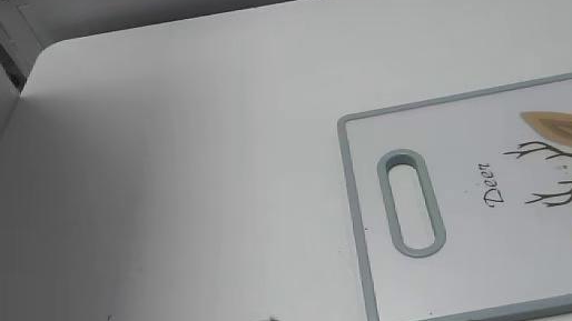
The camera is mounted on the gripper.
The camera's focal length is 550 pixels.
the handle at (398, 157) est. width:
4.0 centimeters
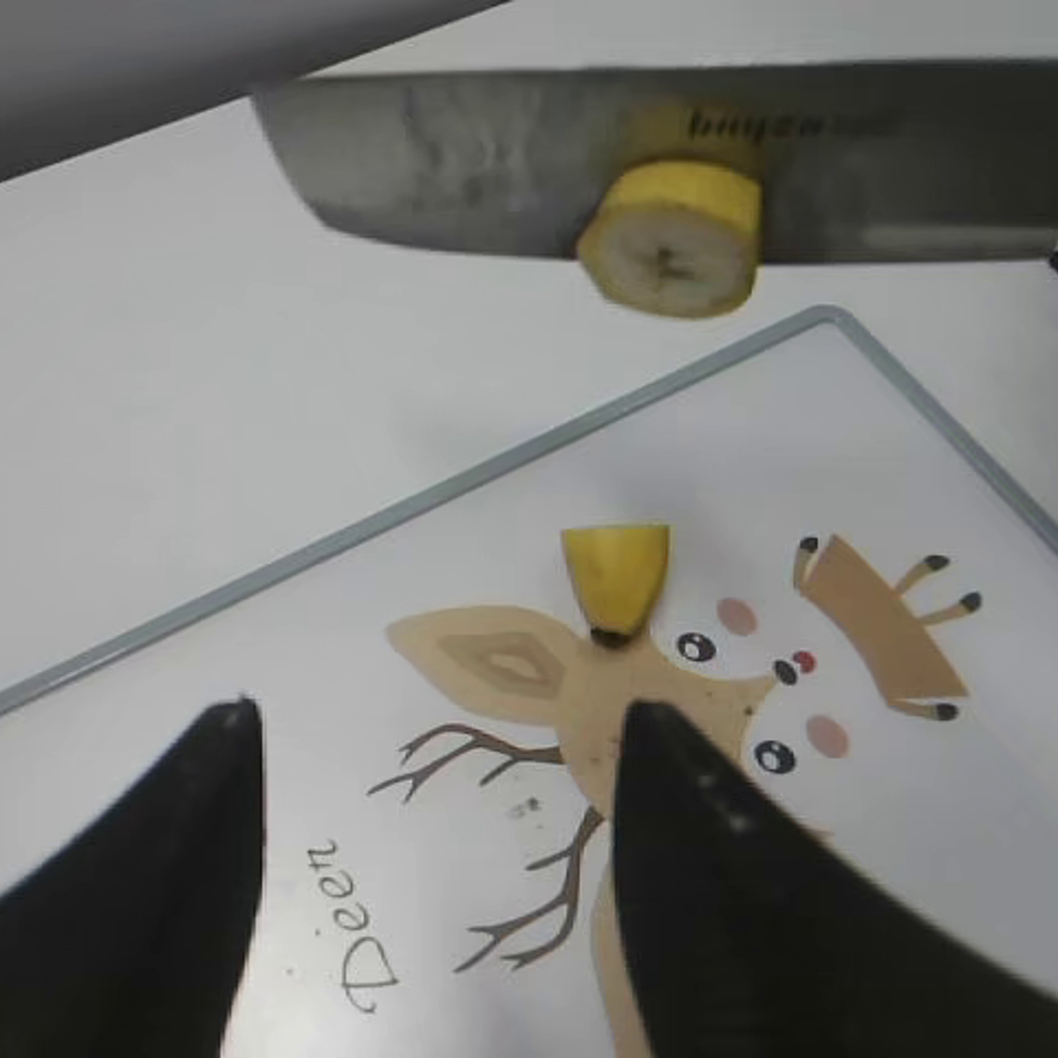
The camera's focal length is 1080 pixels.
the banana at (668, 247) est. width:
3.8 centimeters
